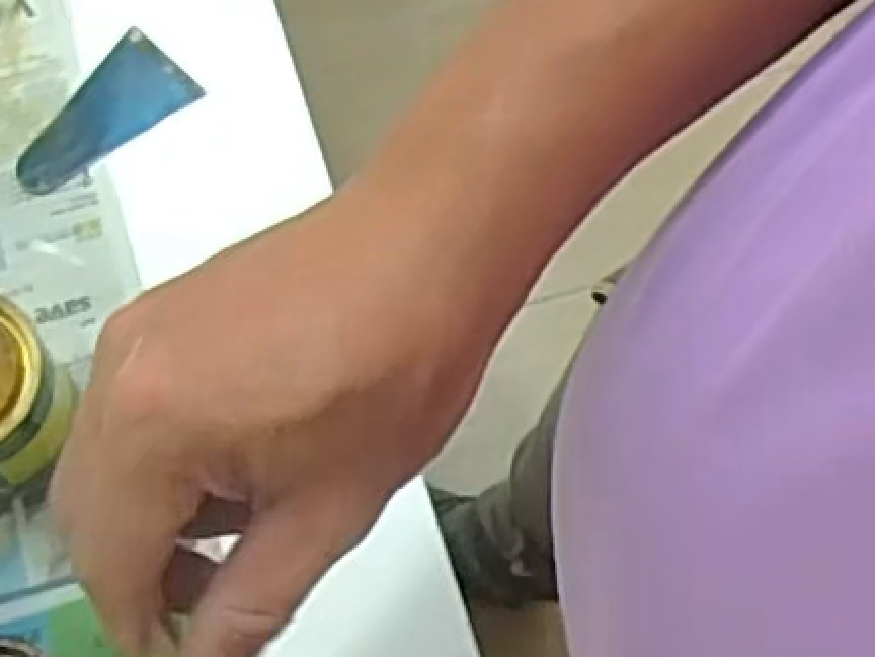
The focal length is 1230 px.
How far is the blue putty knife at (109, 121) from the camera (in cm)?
61.3
